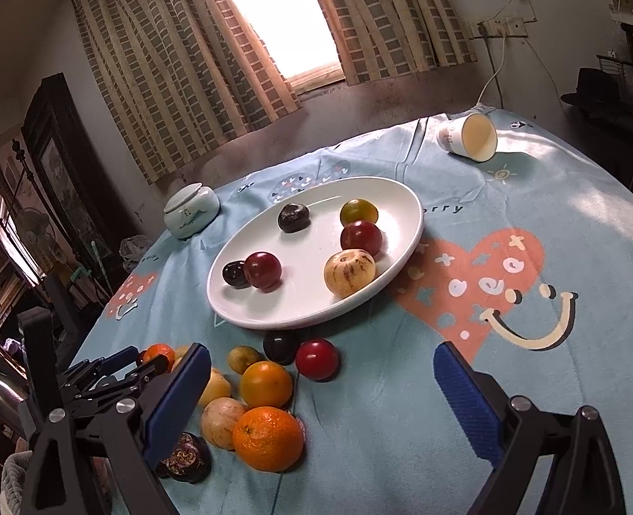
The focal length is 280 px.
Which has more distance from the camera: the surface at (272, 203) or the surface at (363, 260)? The surface at (272, 203).
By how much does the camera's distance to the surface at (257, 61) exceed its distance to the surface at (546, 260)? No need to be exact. 67 cm.
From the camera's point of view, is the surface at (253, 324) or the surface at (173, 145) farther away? The surface at (173, 145).
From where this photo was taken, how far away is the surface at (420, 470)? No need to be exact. 12 cm.
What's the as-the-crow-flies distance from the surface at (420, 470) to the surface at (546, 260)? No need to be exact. 19 cm.
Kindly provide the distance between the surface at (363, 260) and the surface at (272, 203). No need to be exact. 31 cm.
